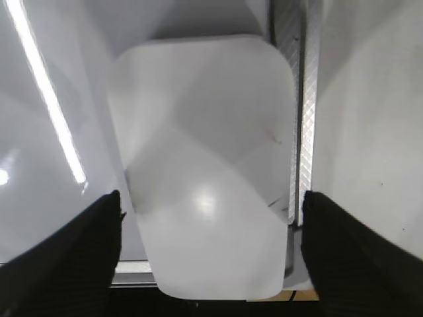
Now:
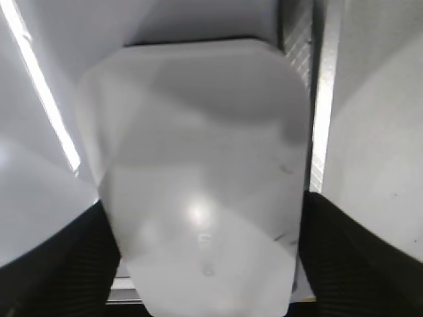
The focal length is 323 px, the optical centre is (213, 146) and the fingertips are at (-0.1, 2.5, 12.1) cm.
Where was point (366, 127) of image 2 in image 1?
[349, 116]
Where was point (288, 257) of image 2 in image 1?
[280, 222]
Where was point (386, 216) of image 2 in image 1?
[375, 205]
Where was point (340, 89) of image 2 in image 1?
[324, 80]
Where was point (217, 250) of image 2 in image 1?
[219, 214]
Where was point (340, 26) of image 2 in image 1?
[321, 23]
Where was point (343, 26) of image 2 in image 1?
[323, 23]
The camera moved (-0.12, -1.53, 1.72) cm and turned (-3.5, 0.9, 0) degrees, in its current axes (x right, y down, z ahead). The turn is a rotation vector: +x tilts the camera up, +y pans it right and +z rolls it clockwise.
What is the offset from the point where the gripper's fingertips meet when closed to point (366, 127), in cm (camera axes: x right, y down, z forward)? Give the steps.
In image 1: (349, 116)
Lens distortion: small
With the camera's turn undone = (349, 116) rotated by (3.5, -0.9, 0) degrees = (344, 96)
Disparity in y = 96 - 127 = -31 px
Pixels from centre = 96 - 146 = -50 px
Depth = (focal length * move down - pixels from centre * move ahead) / disparity = (323 * (-1.53) - (-50) * 1.72) / (-31) = (-494.19 - (-86)) / (-31) = -408.19 / (-31) = 13.2 cm
Right of the camera = (x - centre x) * depth / focal length = (366 - 213) * 13.2 / 323 = 6.3 cm
Down from the camera = (y - centre y) * depth / focal length = (127 - 146) * 13.2 / 323 = -0.8 cm
Offset = (right, down, depth) - fingertips = (6.3, -0.8, 13.2) - (-0.1, 2.5, 12.1) = (6.4, -3.3, 1.1) cm
Would the fingertips close on that exact spot? no
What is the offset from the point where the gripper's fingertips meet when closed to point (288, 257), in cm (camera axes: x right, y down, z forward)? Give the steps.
In image 1: (280, 222)
Lens distortion: small
With the camera's turn undone = (280, 222) rotated by (3.5, -0.9, 0) degrees = (274, 201)
Disparity in y = 201 - 257 = -56 px
Pixels from centre = 201 - 146 = 55 px
Depth = (focal length * move down - pixels from centre * move ahead) / disparity = (323 * (-1.53) - 55 * 1.72) / (-56) = (-494.19 - 94.6) / (-56) = -588.79 / (-56) = 10.5 cm
Right of the camera = (x - centre x) * depth / focal length = (288 - 213) * 10.5 / 323 = 2.4 cm
Down from the camera = (y - centre y) * depth / focal length = (257 - 146) * 10.5 / 323 = 3.6 cm
Offset = (right, down, depth) - fingertips = (2.4, 3.6, 10.5) - (-0.1, 2.5, 12.1) = (2.5, 1.1, -1.6) cm
Would the fingertips close on that exact spot? maybe
